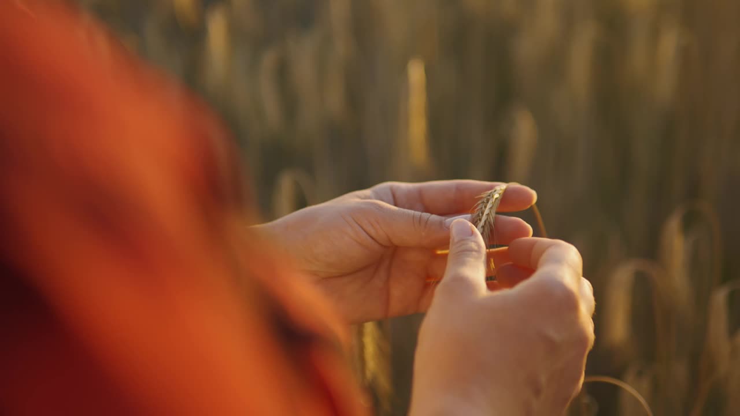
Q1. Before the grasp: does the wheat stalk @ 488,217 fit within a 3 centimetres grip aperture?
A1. yes

